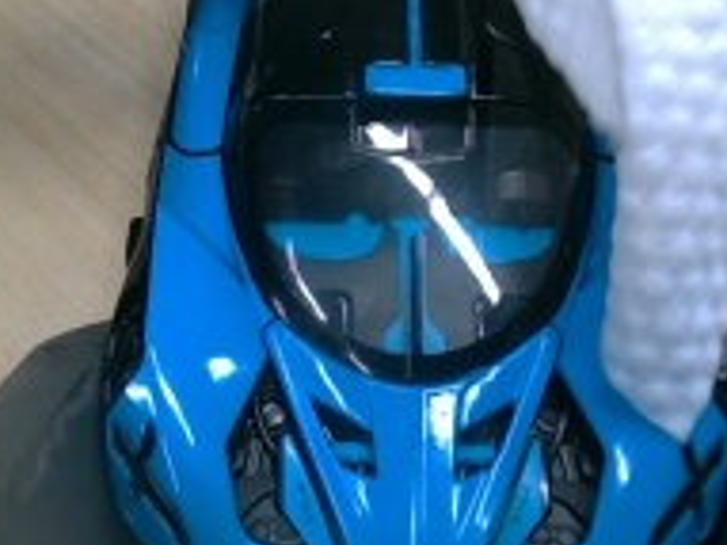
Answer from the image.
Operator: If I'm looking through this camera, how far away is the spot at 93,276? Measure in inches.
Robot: That's 4.8 inches.
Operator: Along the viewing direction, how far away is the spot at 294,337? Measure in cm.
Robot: Estimated at 7.8 centimetres.
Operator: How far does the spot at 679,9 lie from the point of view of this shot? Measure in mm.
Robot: Close to 76 millimetres.
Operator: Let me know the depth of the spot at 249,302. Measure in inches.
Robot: It's about 3.2 inches away.
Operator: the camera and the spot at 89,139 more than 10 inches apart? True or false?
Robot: False.
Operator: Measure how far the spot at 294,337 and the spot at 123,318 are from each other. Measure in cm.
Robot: 1.7 centimetres or so.
